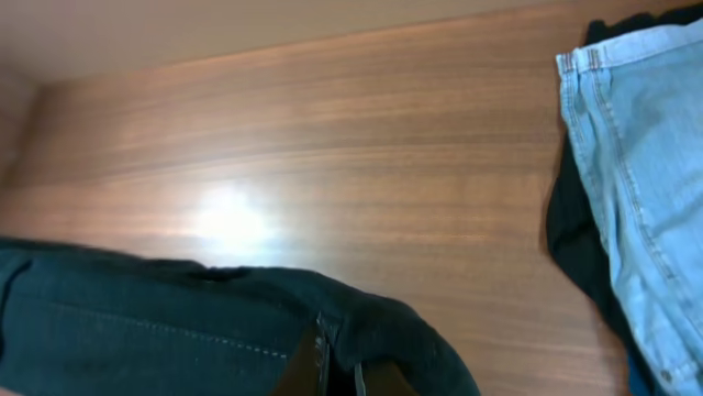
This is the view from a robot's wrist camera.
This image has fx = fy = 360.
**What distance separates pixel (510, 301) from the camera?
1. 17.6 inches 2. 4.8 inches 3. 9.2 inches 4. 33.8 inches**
1

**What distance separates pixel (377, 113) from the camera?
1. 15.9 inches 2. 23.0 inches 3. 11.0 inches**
2

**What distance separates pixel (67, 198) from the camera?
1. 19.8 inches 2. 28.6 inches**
2

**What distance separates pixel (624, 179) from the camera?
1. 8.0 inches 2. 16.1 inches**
2

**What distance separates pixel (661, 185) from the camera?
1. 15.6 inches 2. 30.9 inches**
1

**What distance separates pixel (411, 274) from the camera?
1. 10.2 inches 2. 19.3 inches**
2

